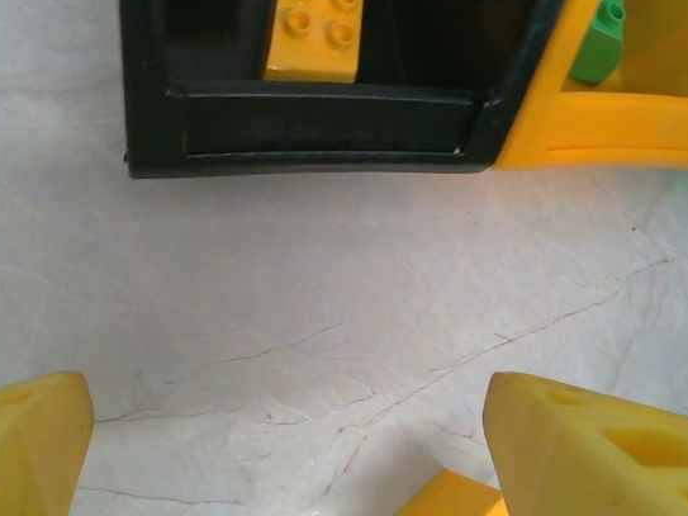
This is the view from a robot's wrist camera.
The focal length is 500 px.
[request] Would taping a card over the right half of the image leave the green brick at column 602, row 28 mostly uncovered?
[reply] No.
[request] Trimming one side off the image so that the green brick at column 602, row 28 stays in, which side goes, the left or right?
[reply] Left.
